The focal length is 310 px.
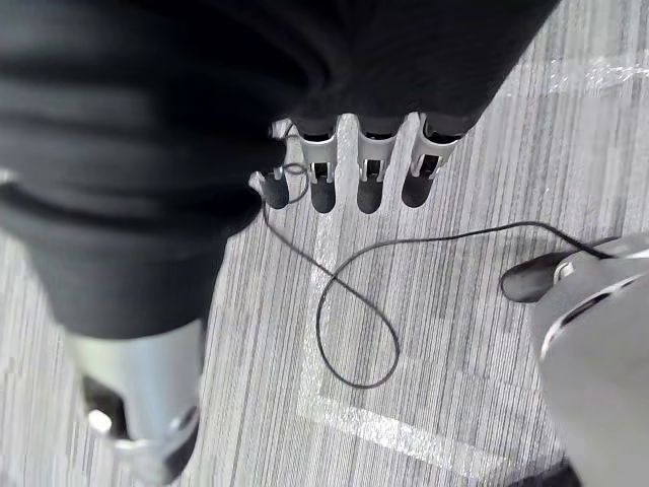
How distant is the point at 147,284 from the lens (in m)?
0.066

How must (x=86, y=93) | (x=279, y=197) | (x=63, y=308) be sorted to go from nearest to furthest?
(x=86, y=93), (x=63, y=308), (x=279, y=197)

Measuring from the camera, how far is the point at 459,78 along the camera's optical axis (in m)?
0.077

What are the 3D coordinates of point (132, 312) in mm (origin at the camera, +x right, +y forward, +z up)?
(-40, 66, -12)

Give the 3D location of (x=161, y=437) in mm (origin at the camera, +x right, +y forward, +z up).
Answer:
(-33, 66, -39)

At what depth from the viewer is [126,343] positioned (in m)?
0.066

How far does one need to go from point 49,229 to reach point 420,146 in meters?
0.130

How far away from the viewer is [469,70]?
0.244 feet

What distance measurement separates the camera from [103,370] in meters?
0.071

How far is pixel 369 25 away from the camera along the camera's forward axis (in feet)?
0.202

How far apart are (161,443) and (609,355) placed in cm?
21.0

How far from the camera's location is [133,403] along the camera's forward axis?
0.069 metres

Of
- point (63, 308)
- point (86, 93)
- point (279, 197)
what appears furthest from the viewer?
point (279, 197)

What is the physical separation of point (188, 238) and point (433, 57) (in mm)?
70

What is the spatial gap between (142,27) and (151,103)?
0.010 meters

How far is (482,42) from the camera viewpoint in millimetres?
67

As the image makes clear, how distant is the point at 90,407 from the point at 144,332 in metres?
0.025

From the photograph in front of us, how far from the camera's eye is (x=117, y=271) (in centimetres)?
6.4

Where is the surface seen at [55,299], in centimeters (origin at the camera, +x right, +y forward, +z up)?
(-5.9, 6.9, -1.0)

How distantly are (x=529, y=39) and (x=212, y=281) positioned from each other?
9.3 centimetres

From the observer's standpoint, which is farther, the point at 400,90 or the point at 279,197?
the point at 279,197

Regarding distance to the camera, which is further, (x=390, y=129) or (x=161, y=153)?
(x=390, y=129)
